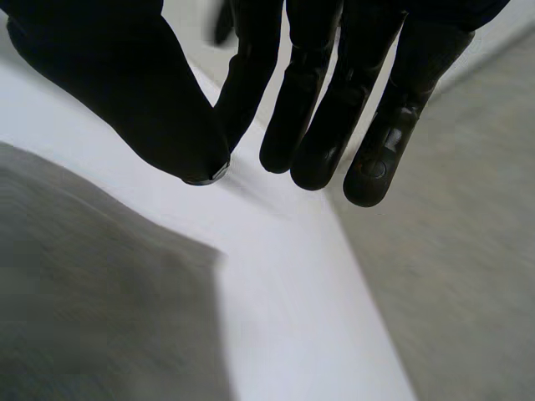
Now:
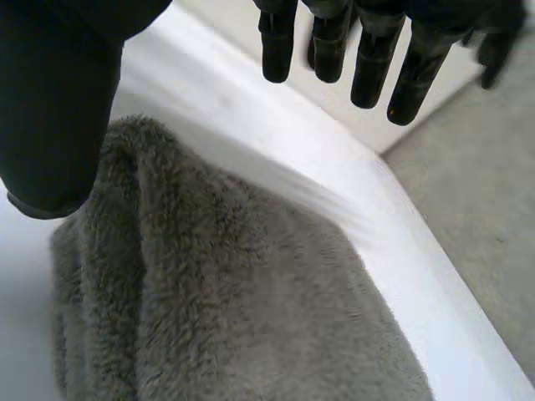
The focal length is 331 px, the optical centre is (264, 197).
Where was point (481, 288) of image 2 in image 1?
[392, 319]
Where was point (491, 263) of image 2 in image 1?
[404, 294]
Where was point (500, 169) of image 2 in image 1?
[422, 202]
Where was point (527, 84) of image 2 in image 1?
[453, 125]
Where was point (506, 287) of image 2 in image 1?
[414, 320]
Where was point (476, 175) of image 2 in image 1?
[401, 205]
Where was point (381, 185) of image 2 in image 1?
[309, 206]
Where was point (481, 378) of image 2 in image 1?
out of view
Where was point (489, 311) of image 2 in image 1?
[397, 342]
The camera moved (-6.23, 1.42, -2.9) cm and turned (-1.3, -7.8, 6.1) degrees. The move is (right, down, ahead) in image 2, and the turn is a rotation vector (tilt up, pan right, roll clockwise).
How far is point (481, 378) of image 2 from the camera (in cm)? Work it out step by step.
Match in image 1: out of view, so can't triangulate
Depth by eye ≈ 40.1 cm
